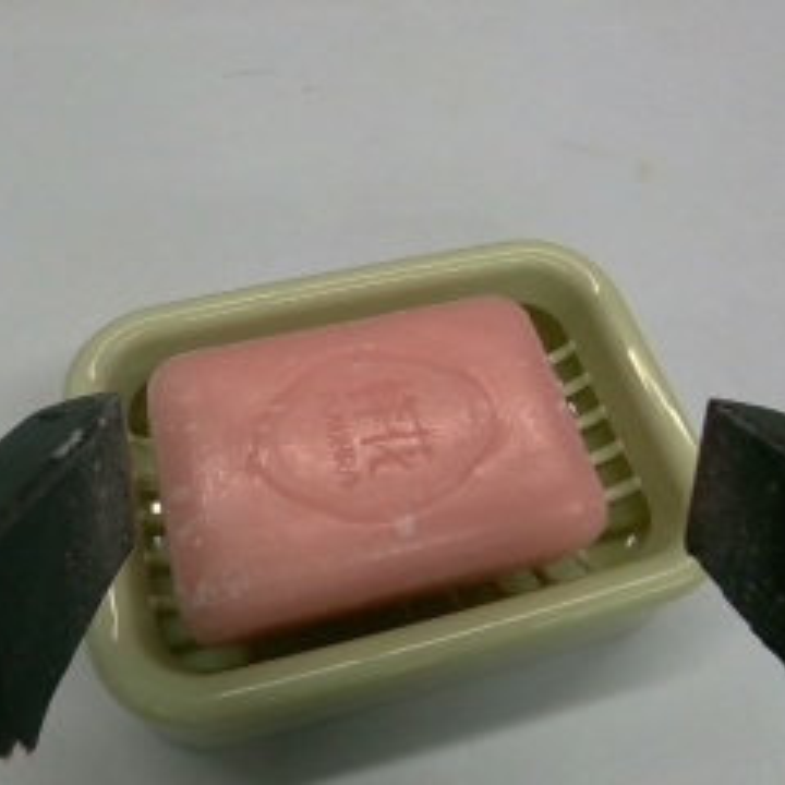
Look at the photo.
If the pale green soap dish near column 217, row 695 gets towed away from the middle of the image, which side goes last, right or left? right
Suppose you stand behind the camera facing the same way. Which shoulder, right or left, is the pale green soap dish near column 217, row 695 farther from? right
